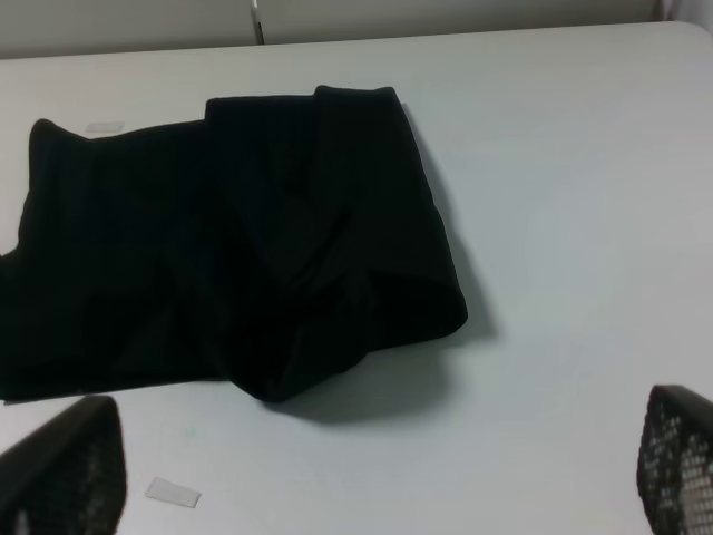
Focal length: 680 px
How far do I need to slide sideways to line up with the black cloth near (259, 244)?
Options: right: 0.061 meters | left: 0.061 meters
left: 0.061 meters
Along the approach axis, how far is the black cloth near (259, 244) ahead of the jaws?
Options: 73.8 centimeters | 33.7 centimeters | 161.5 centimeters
33.7 centimeters
